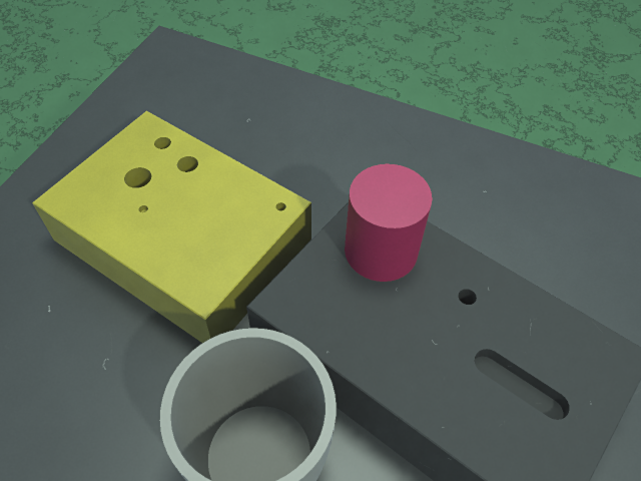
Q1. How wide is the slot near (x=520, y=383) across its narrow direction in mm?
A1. ~11 mm

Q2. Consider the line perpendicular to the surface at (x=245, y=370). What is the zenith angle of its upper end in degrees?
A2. ~86 deg

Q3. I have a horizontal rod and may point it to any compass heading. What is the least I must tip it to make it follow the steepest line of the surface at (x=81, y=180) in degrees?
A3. ~0 deg

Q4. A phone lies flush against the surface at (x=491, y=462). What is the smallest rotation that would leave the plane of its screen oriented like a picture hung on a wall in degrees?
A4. ~90 deg

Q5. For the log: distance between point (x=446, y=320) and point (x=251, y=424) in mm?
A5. ~94 mm

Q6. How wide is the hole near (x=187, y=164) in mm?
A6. ~11 mm

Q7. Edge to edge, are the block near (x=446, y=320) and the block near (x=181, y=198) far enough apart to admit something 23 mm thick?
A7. no

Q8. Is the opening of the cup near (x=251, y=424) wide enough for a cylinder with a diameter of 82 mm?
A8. no

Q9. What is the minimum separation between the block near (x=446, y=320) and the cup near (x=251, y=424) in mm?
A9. ~8 mm

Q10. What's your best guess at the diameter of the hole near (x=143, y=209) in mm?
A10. ~4 mm

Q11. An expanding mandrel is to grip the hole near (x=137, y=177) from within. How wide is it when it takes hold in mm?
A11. ~13 mm

